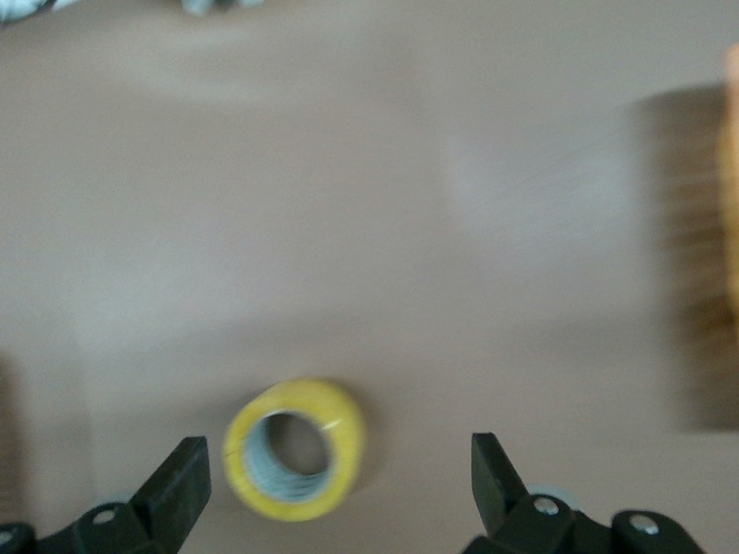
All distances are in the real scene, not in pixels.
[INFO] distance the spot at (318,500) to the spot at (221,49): 413 mm.
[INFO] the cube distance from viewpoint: No cube visible.
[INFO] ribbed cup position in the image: Can't see any ribbed cup.
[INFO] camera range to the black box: No black box in this image.
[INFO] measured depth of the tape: 412 mm.
